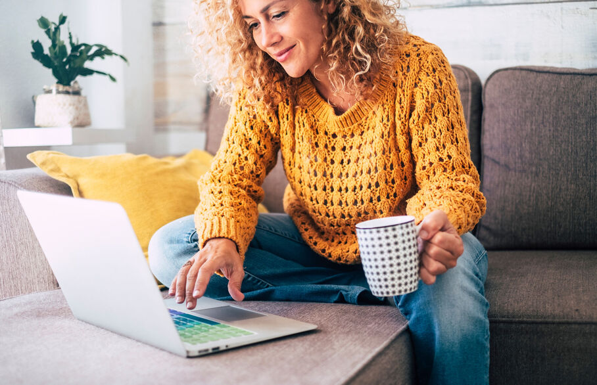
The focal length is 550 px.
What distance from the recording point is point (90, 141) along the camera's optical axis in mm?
1617

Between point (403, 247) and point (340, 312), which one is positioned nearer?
point (403, 247)

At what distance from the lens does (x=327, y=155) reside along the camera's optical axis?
116 cm

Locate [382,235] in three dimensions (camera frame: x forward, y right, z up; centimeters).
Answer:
(74, 11, -6)

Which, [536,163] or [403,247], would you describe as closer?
[403,247]

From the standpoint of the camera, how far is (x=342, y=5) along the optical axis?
1.11 meters

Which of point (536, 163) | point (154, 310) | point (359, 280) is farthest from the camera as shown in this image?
point (536, 163)

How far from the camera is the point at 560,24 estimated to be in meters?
1.67

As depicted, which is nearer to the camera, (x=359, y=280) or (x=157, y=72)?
(x=359, y=280)

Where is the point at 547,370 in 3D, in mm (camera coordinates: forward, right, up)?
(990, 450, -322)

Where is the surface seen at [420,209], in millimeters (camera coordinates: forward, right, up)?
(954, 213, -30)

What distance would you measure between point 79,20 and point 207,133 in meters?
0.60

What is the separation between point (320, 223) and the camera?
121 centimetres

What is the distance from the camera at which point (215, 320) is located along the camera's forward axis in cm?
87

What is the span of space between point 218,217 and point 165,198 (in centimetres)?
37

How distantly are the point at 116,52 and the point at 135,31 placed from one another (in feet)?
0.40

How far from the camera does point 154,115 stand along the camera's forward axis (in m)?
2.19

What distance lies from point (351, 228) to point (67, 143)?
858 millimetres

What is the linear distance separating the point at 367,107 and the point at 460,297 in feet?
1.44

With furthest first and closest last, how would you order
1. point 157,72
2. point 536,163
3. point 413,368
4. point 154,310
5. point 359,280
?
point 157,72 > point 536,163 > point 359,280 > point 413,368 > point 154,310

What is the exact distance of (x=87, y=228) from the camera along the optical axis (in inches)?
28.5

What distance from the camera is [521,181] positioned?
4.62 ft

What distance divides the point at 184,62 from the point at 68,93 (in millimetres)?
688
